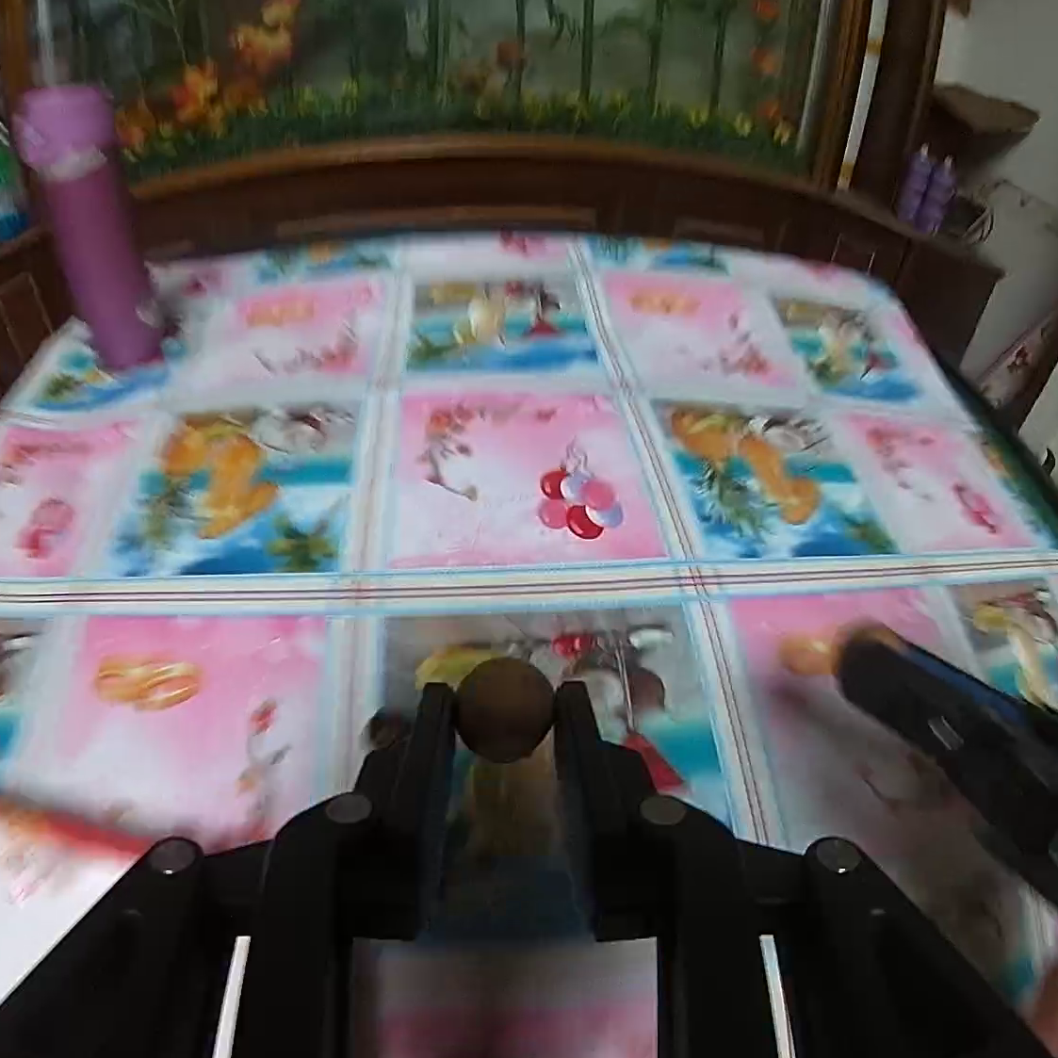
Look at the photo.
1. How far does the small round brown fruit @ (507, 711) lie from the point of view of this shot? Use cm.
Maybe 10.8 centimetres.
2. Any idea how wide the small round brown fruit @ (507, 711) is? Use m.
That'd be about 0.019 metres.
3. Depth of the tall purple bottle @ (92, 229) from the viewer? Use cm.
Looks like 26.3 centimetres.
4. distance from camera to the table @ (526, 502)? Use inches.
Estimated at 10.6 inches.
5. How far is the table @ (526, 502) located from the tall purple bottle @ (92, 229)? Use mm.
Just about 337 millimetres.
